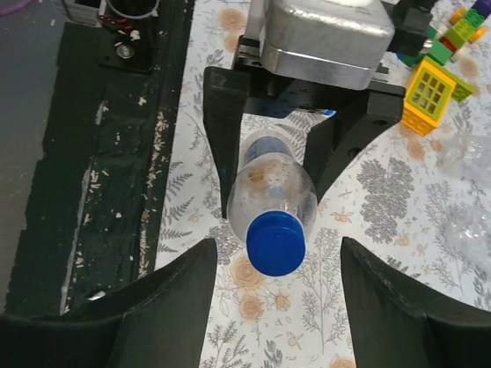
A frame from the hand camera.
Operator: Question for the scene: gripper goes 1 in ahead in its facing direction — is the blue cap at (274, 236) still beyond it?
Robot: No
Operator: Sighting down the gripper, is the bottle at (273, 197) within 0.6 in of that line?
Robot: No
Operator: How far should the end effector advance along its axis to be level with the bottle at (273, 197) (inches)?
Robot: 1.9
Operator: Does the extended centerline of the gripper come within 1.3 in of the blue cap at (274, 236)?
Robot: Yes
